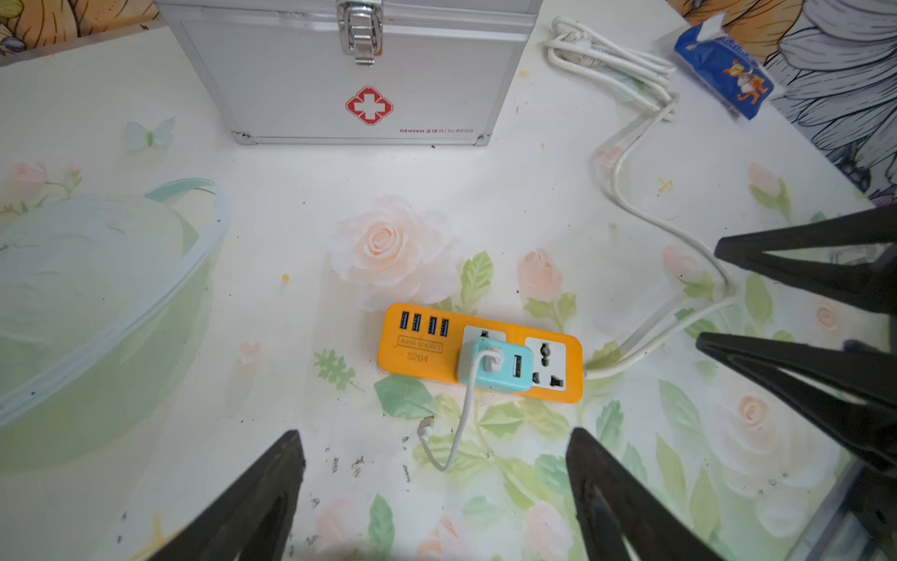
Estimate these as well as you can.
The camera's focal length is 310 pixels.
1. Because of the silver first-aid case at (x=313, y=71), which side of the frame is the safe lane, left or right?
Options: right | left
right
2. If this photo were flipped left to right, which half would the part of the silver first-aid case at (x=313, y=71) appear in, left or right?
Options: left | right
right
